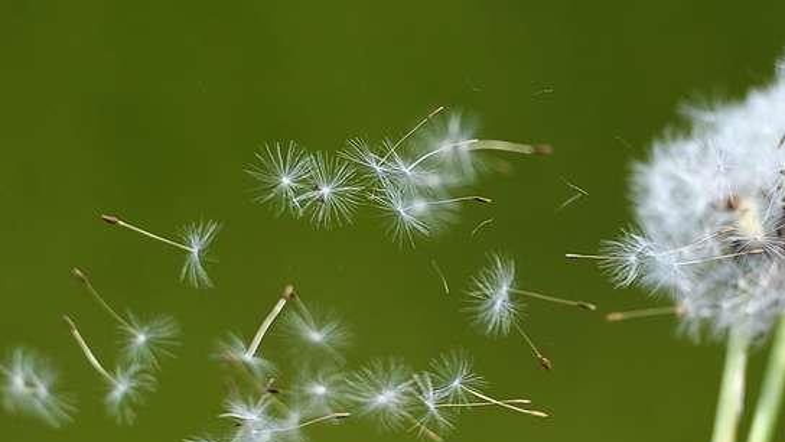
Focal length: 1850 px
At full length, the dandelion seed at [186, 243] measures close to 1.3 centimetres.
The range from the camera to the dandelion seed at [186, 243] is 21.3 centimetres.
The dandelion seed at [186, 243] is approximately 0.7 centimetres in width.
